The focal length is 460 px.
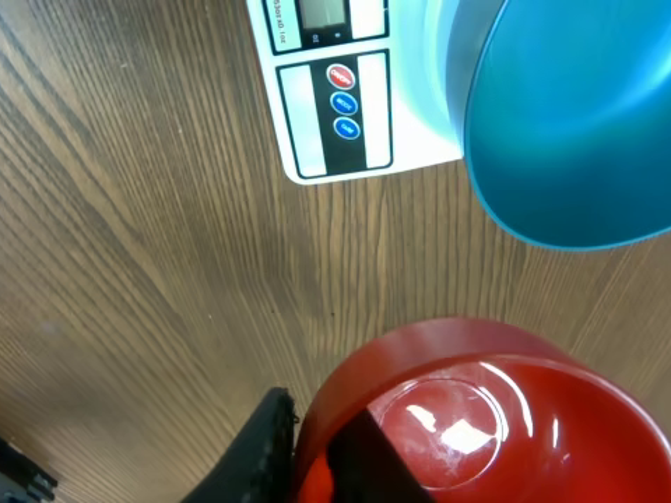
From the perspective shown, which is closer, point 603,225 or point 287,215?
point 603,225

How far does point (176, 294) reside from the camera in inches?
12.96

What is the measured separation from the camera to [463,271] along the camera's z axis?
0.376 metres

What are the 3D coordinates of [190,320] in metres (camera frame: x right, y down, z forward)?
(-0.114, 0.054, 0.352)

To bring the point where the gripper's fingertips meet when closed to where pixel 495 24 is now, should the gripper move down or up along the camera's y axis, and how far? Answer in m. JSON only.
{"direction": "up", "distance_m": 0.102}

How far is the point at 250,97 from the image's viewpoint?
0.244m

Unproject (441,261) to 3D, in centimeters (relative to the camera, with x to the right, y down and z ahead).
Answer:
(8.3, 0.8, 36.3)

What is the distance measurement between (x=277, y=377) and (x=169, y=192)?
224 mm

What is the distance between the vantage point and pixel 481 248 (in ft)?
1.188

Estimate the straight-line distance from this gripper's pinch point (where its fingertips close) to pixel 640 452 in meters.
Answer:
0.069

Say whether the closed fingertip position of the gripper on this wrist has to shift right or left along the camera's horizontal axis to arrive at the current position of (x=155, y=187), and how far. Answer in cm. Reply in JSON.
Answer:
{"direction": "left", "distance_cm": 10.4}

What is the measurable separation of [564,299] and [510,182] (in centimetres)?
25.8

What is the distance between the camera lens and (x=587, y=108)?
0.788 feet

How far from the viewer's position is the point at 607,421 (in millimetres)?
100

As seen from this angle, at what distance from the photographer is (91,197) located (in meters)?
0.264

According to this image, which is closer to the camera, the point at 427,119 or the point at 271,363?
the point at 427,119

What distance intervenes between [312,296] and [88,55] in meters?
0.221

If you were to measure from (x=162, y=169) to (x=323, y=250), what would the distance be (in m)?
0.124

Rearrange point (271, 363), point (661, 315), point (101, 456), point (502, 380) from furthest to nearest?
1. point (661, 315)
2. point (101, 456)
3. point (271, 363)
4. point (502, 380)

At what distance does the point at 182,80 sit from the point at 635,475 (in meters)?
0.238

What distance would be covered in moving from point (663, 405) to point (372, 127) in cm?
61.6

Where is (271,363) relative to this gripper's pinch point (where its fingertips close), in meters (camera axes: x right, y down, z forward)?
(-0.053, 0.068, 0.315)

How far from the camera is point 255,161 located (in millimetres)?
270

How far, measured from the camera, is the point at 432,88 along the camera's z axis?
0.760 ft

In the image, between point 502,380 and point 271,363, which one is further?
point 271,363

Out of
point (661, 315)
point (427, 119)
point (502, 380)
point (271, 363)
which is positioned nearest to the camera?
point (502, 380)

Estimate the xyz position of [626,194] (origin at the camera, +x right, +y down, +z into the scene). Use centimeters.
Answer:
(14.6, -2.8, 23.1)
